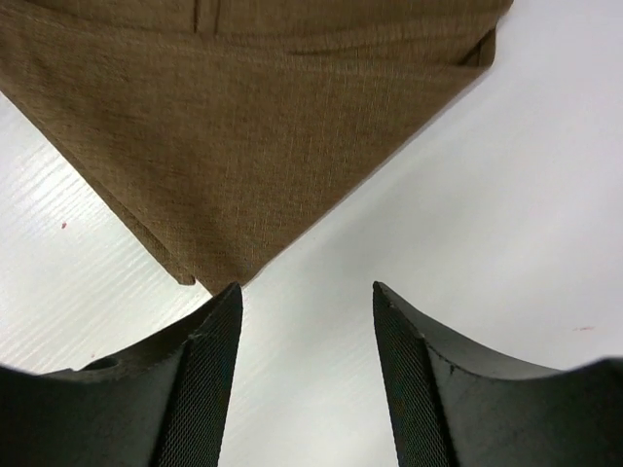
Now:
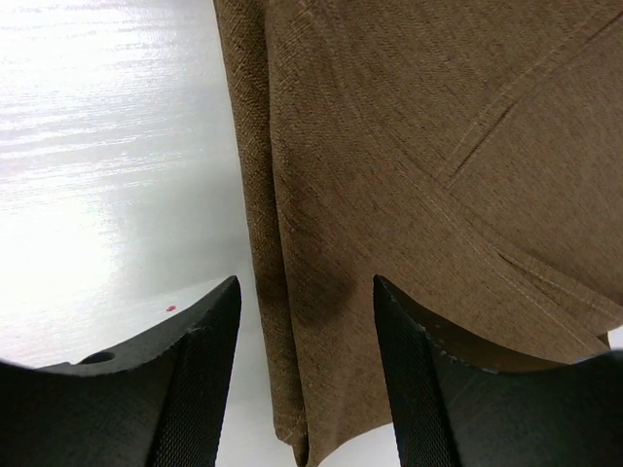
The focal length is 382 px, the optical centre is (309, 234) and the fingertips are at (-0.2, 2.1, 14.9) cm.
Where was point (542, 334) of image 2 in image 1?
[373, 95]
